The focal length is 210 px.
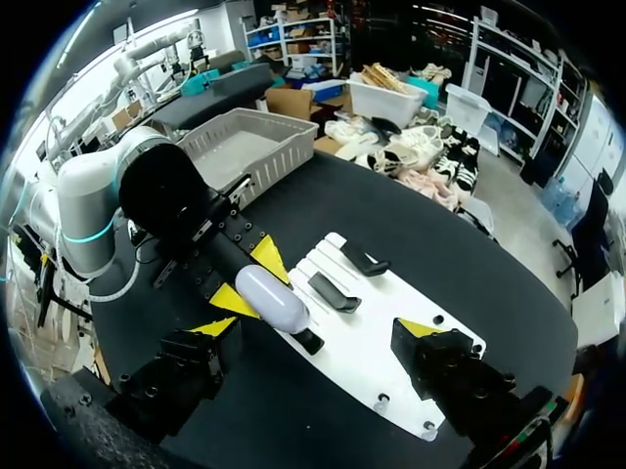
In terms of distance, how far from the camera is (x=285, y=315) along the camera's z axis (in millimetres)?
106

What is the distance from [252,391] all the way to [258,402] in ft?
0.054

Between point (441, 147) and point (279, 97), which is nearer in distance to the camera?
point (441, 147)

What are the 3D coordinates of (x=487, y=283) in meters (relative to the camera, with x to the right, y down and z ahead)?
(0.279, 0.063, 0.250)

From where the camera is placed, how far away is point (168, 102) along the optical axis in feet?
5.238

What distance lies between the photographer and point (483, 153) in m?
1.710

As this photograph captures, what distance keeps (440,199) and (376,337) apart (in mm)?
532

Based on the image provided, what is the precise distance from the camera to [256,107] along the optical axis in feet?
3.826

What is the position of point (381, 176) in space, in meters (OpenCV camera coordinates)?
(0.131, -0.140, 0.387)

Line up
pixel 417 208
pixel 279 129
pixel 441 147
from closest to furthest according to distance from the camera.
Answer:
1. pixel 417 208
2. pixel 279 129
3. pixel 441 147

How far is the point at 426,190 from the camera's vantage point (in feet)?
1.884

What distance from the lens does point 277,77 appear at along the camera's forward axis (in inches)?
89.60

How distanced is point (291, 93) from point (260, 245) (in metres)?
1.535

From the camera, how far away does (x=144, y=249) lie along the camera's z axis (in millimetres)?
337

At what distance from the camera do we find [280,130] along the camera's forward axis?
449mm

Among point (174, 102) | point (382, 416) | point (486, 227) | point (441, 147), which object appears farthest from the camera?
point (174, 102)

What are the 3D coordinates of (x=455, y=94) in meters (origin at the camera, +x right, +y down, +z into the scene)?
(0.790, -0.868, 0.739)

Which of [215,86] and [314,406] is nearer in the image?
[314,406]

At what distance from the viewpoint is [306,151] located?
406 mm

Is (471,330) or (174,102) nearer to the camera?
(471,330)

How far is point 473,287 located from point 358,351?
207 mm

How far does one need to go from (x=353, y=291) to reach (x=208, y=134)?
0.577m
